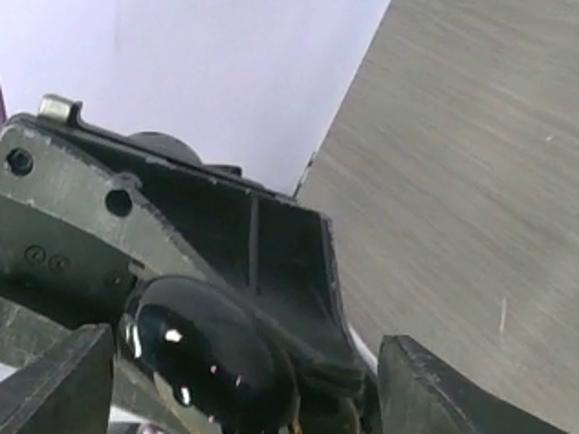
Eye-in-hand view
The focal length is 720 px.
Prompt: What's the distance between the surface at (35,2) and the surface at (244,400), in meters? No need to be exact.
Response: 0.60 m

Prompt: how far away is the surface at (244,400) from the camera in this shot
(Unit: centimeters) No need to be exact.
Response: 14 cm

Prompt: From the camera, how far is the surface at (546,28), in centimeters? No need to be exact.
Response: 53 cm

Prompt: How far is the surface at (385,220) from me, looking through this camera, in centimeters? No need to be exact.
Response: 63 cm

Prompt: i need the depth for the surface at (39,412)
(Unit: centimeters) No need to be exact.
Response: 10 cm

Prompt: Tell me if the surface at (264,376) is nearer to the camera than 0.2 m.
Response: yes

